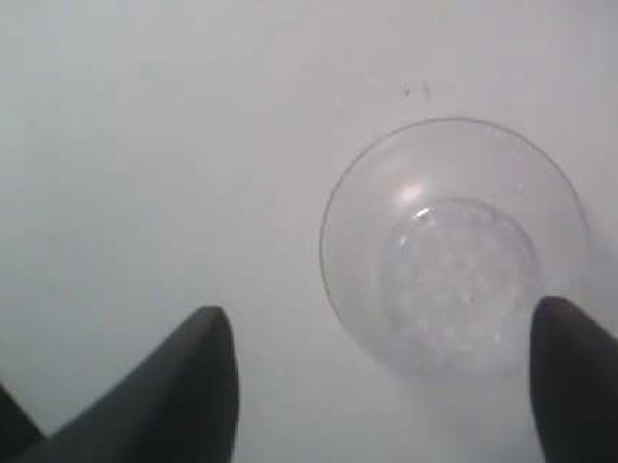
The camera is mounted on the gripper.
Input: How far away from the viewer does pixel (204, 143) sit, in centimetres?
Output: 26.0 cm, roughly.
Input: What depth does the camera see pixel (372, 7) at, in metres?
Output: It's about 0.245 m away.
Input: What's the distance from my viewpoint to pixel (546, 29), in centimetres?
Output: Roughly 23.6 cm.
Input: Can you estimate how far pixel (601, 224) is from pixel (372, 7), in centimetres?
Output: I get 11.2 cm.
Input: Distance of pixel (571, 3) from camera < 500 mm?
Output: yes
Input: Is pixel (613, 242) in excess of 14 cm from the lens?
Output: yes
